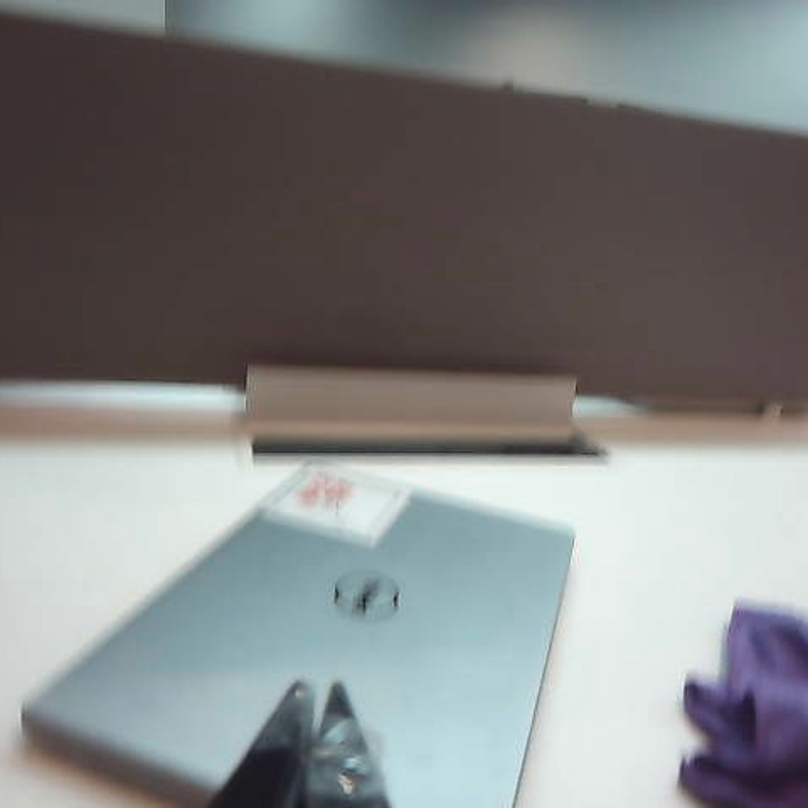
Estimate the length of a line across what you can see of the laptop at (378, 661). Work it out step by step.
True span: about 22.5 cm
Edge pixels: (146, 607), (536, 698)
Span in pixels = sqrt((536 - 146)^2 + (698 - 607)^2) = 400 px
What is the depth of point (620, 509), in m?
0.716
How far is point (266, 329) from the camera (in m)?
0.811
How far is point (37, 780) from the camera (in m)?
0.347
